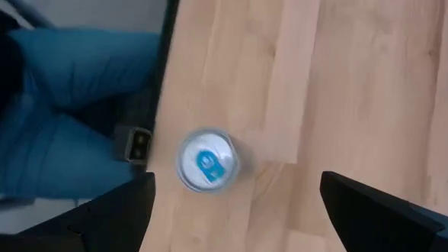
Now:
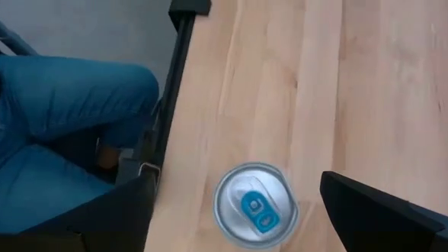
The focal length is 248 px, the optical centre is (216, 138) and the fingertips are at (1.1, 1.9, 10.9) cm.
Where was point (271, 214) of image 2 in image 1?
[219, 168]
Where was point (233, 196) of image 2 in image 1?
[191, 153]
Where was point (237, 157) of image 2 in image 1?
[218, 121]
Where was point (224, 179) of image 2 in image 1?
[185, 140]
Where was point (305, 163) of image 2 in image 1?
[277, 127]
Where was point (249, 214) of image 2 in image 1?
[202, 167]
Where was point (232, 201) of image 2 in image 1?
[190, 157]
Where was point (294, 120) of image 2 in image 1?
[270, 87]
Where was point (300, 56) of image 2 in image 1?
[280, 25]
